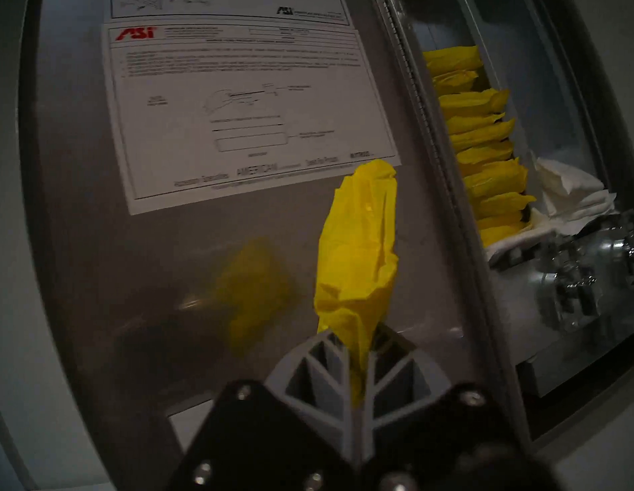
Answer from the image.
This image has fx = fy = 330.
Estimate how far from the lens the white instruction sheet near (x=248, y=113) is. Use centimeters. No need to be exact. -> 23 cm.
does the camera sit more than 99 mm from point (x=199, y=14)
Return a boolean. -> True
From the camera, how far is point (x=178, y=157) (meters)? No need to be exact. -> 0.20 m.
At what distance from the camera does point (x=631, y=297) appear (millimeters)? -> 318 mm.
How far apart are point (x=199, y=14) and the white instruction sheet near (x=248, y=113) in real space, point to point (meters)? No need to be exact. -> 0.09 m.
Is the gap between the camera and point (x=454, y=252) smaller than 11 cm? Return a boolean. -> False
